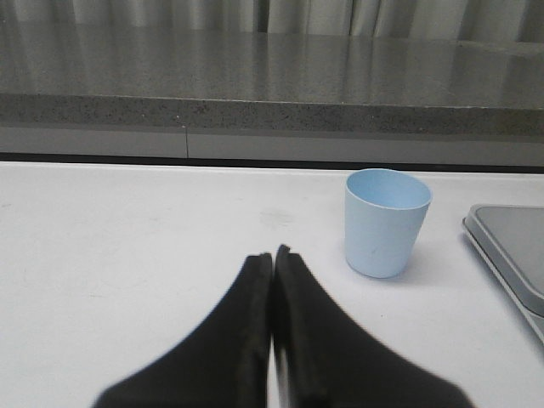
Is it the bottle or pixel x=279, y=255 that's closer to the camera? There isn't a bottle in this view.
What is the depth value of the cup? approx. 35 cm
